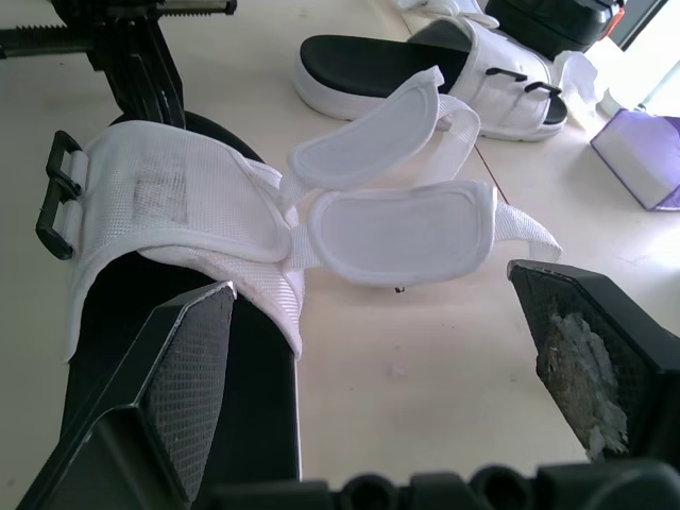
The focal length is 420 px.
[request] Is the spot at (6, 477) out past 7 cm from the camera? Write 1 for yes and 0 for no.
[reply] 1
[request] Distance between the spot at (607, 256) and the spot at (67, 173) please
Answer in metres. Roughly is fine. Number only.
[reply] 0.36
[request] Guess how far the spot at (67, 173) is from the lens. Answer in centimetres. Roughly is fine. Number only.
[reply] 16
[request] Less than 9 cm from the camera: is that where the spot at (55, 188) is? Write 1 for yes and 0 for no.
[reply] 0
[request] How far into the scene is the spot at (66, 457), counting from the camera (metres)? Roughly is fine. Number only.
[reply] 0.05
